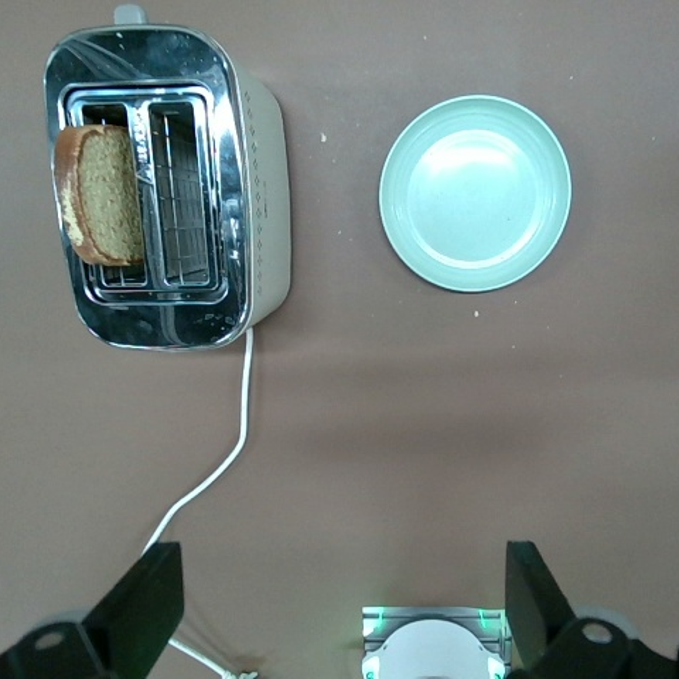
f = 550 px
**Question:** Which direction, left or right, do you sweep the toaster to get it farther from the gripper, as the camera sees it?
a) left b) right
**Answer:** a) left

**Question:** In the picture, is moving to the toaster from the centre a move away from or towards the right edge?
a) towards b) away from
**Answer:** b) away from

